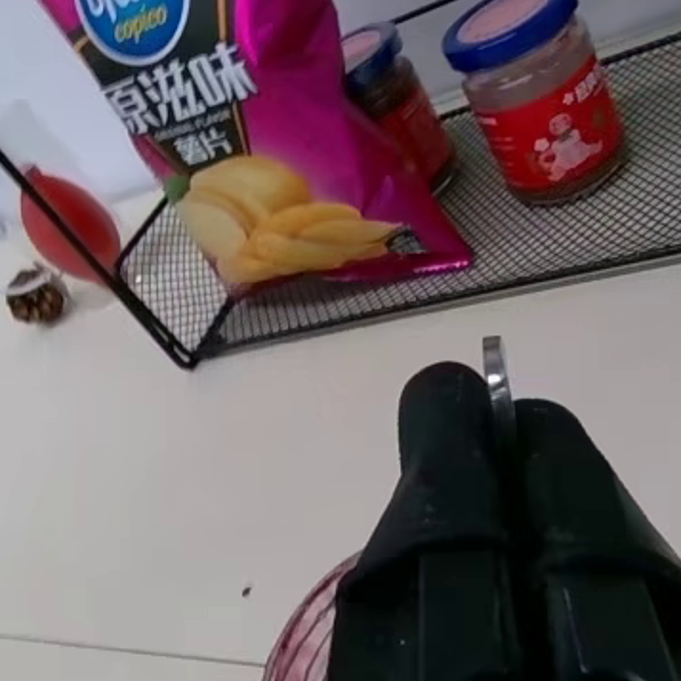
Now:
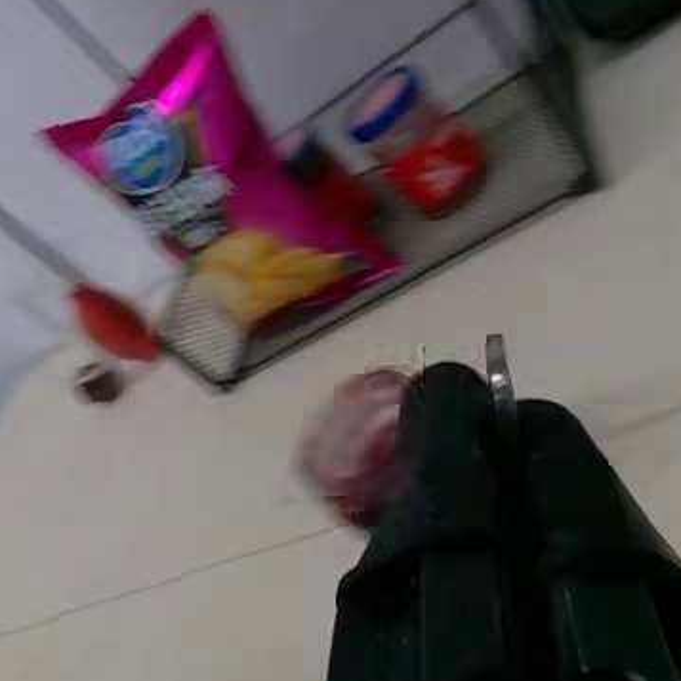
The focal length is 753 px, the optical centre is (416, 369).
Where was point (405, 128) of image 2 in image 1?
[528, 67]
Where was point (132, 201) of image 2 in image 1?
[105, 71]
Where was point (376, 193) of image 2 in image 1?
[461, 151]
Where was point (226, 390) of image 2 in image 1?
[192, 365]
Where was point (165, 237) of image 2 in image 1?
[144, 137]
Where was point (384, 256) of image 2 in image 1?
[452, 244]
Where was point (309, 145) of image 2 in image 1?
[383, 58]
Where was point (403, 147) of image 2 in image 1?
[517, 94]
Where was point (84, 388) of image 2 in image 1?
[18, 300]
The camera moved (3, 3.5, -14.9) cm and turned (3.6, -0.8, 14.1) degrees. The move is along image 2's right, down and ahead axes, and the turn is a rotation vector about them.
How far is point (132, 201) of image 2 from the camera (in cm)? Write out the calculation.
Match in image 1: (105, 71)
Lens distortion: small
With the camera's turn undone = (105, 71) rotated by (-3.6, 0.8, -14.1) degrees = (67, 206)
Shift in x = 67 - 132 = -65 px
Pixels from centre = 67 - 416 = -349 px
Depth = (focal length * move right - pixels from centre * move ahead) / shift = (753 * 3 - (-349) * (-14.9)) / (-65) = (2259 - 5200.1) / (-65) = -2941.1 / (-65) = 45.2 cm
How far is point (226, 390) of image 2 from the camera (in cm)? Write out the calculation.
Match in image 1: (192, 365)
Lens distortion: small
With the camera's turn undone = (192, 365) rotated by (-3.6, 0.8, -14.1) degrees = (214, 465)
Shift in y = 465 - 390 = 75 px
Pixels from centre = 465 - 369 = 96 px
Depth = (focal length * move down - pixels from centre * move ahead) / shift = (753 * 3.5 - 96 * (-14.9)) / 75 = (2635.5 - (-1430.4)) / 75 = 4065.9 / 75 = 54.2 cm
